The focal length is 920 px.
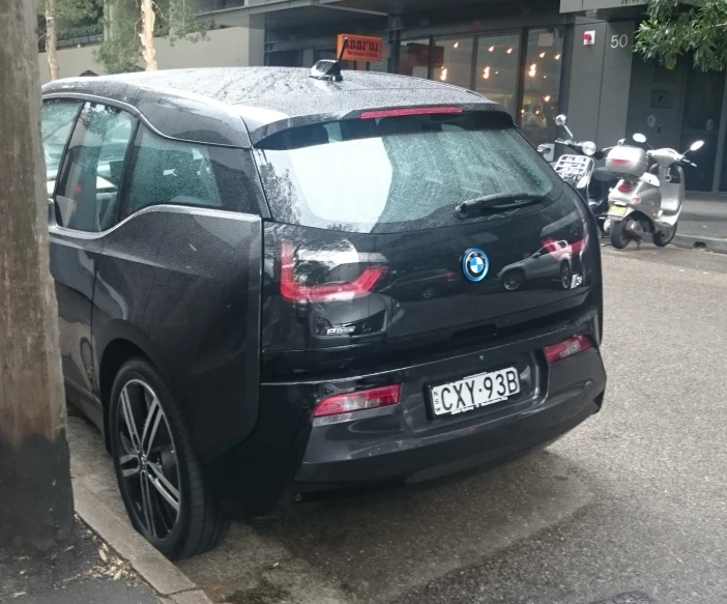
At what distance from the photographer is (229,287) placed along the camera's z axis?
2967 mm

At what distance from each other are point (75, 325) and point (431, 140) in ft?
5.46

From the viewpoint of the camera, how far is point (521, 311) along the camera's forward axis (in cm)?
334

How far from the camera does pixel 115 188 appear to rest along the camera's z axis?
370 centimetres

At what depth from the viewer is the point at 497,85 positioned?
19406mm

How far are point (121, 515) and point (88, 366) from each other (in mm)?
634

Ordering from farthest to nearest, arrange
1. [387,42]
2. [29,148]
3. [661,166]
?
[387,42] > [661,166] > [29,148]

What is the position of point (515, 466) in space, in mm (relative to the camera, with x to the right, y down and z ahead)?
(708, 768, 4297)

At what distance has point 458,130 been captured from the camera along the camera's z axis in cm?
359

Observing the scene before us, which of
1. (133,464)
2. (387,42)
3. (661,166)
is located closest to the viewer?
(133,464)

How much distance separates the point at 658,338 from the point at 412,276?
13.5 feet

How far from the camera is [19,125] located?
9.21 ft

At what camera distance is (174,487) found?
3.31m

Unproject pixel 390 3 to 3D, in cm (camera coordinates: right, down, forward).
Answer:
(60, -649, 2005)

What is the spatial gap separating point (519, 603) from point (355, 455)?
82 cm

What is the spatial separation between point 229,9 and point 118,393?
22.2 metres

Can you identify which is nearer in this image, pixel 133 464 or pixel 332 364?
pixel 332 364

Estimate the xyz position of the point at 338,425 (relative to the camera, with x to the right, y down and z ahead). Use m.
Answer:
(-0.08, 0.39, 2.94)

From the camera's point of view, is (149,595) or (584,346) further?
(584,346)

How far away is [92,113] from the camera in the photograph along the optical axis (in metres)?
3.98

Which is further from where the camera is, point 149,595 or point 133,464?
point 133,464

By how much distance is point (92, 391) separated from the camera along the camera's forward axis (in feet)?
12.5

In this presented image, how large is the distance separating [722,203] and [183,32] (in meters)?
15.8
